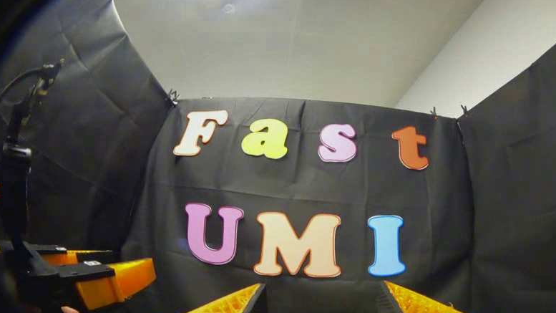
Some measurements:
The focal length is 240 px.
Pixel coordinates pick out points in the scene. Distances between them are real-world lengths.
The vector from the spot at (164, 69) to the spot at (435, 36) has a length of 265.2 centimeters.
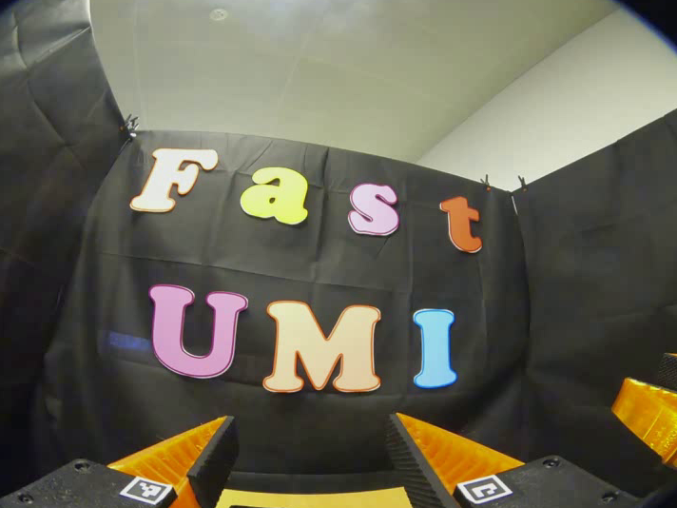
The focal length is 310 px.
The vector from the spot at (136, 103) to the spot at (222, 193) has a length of 181.6 centimeters.
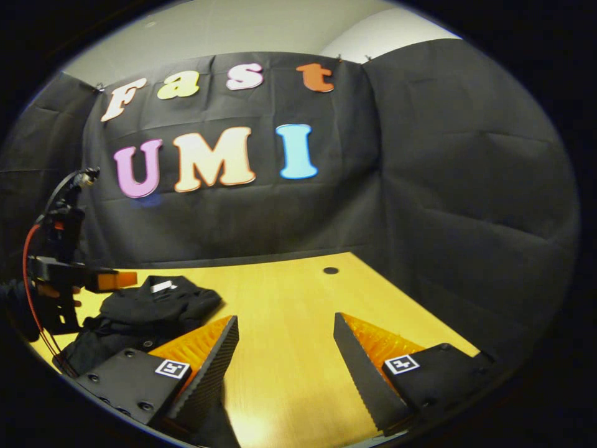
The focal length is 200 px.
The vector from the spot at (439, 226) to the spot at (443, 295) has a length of 33.0 centimeters.
